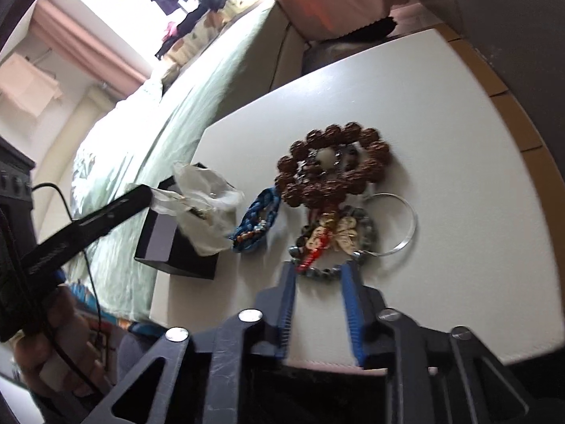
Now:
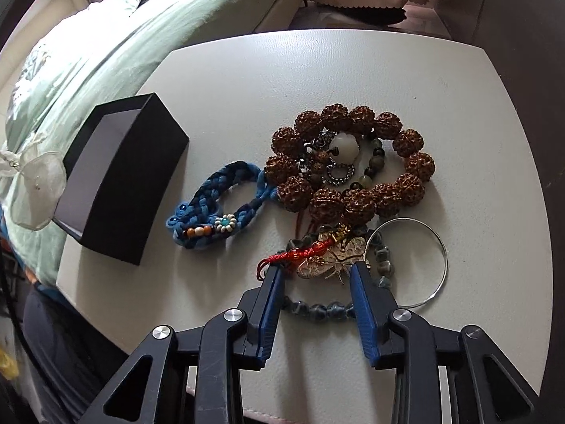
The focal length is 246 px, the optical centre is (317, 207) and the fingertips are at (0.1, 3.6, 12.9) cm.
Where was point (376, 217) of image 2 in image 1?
[351, 196]
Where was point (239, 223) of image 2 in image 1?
[268, 223]
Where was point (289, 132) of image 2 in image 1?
[285, 158]
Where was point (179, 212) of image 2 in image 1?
[234, 233]
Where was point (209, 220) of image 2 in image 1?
[251, 229]
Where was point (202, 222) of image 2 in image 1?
[247, 231]
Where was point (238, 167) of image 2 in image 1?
[265, 193]
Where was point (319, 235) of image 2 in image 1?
[321, 220]
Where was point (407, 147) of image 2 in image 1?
[366, 141]
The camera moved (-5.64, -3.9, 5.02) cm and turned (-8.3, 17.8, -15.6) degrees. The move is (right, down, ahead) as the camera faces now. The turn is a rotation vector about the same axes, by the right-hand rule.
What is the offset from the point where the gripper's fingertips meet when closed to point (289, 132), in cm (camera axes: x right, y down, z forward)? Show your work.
Same point in image 1: (285, 158)
Lens distortion: small
With the camera's turn undone = (285, 158) rotated by (8.3, -17.8, 15.6) degrees = (221, 94)
Disparity in x = 221 - 289 = -68 px
Pixels from centre = 221 - 317 = -96 px
Depth = (focal length · move right - pixels from centre · move ahead) / disparity = (246 · (-5.64) - (-96) · 5.02) / (-68) = (-1387.44 - (-481.92)) / (-68) = -905.52 / (-68) = 13.3 cm
Right of the camera = (x - centre x) · depth / focal length = (289 - 317) · 13.3 / 246 = -1.5 cm
Down from the camera = (y - centre y) · depth / focal length = (132 - 207) · 13.3 / 246 = -4.1 cm
Offset = (right, down, depth) - fingertips = (-1.5, -4.1, 13.3) - (0.1, 3.6, 12.9) = (-1.6, -7.7, 0.4) cm
Between the fingers? no
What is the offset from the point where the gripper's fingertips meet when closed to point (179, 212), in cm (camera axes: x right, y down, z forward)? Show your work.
Same point in image 1: (234, 233)
Lens distortion: significant, but it mostly cancels in the depth
With the camera's turn undone = (234, 233) rotated by (8.3, -17.8, 15.6) degrees = (136, 160)
Disparity in y = 160 - 212 = -52 px
Pixels from centre = 160 - 207 = -47 px
Depth = (focal length · move down - pixels from centre · move ahead) / disparity = (246 · (-3.9) - (-47) · 5.02) / (-52) = (-959.4 - (-235.94)) / (-52) = -723.46 / (-52) = 13.9 cm
Right of the camera ≈ -8.8 cm
Down from the camera ≈ 0.3 cm
Offset = (right, down, depth) - fingertips = (-8.8, 0.3, 13.9) - (0.1, 3.6, 12.9) = (-8.9, -3.3, 1.0) cm
Between the fingers? no
